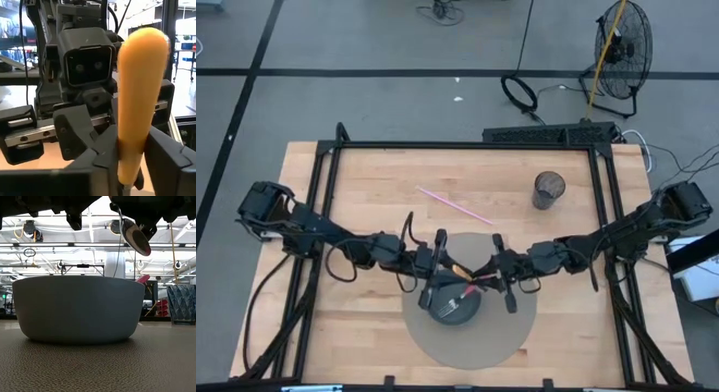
The distance from the fingertips to the yellow-orange handle at pixel x=138, y=98 is 4.7 cm.
